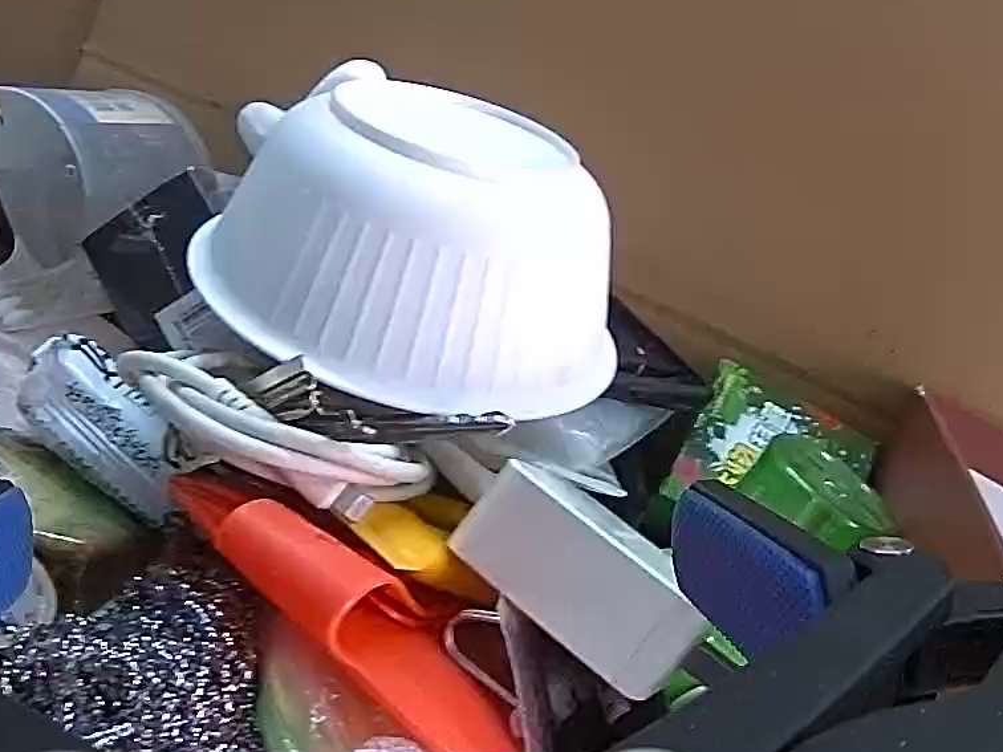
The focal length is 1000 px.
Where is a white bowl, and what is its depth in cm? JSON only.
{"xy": [414, 243], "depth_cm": 21.6}
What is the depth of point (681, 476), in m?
0.279
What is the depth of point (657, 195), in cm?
32.7
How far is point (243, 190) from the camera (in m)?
0.249
